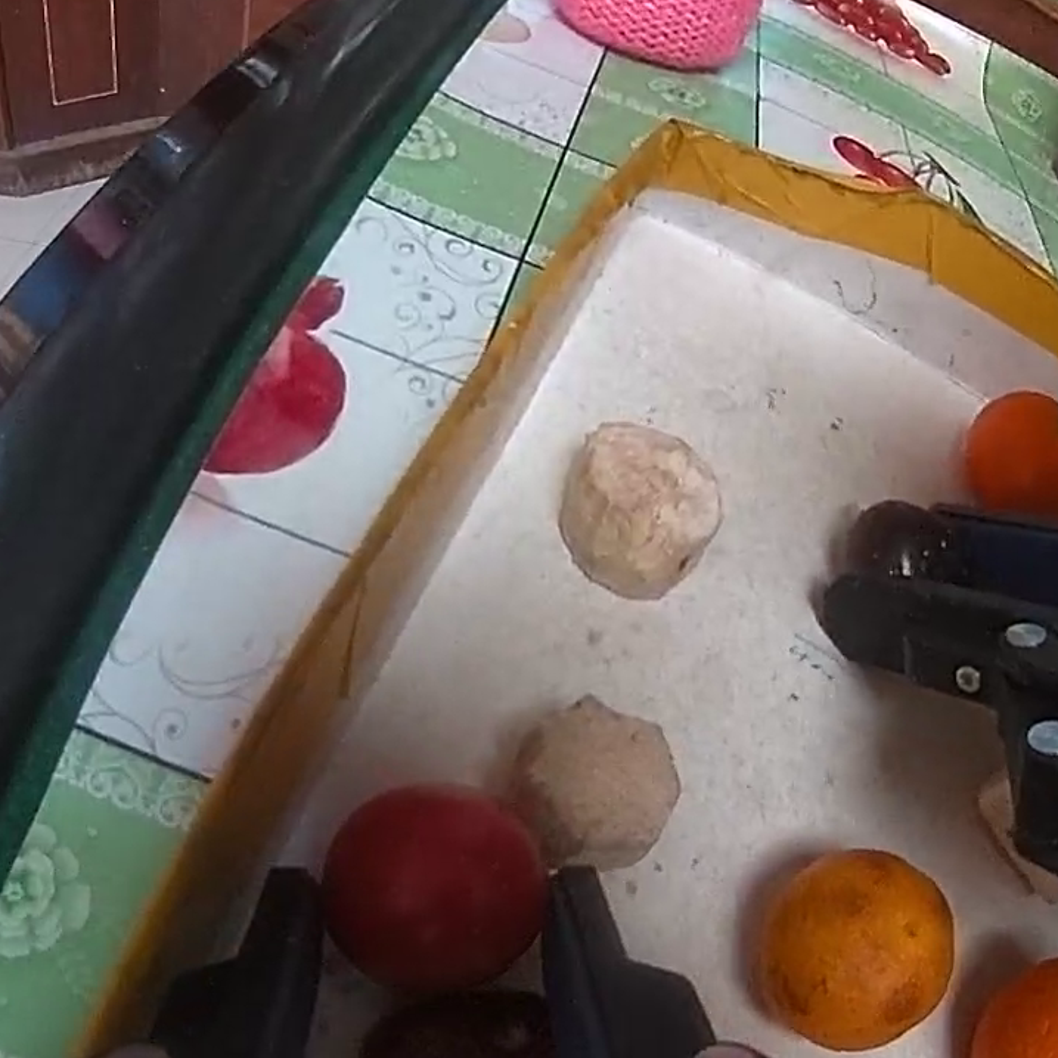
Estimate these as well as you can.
Question: Cutting away the image from the top down, is the round red fruit at (436, 880) gone before the beige chunk at (641, 500)?
Answer: no

Question: Answer true or false: the beige chunk at (641, 500) is to the left of the round red fruit at (436, 880).
Answer: false

Question: If this picture were rotated 180 degrees, would the round red fruit at (436, 880) end up to the left or right of the beige chunk at (641, 500)?
Answer: right

Question: First claim: the beige chunk at (641, 500) is nearer the camera than the round red fruit at (436, 880). Second claim: the round red fruit at (436, 880) is nearer the camera than the beige chunk at (641, 500). Which is false, the first claim or the second claim?
Answer: the first claim

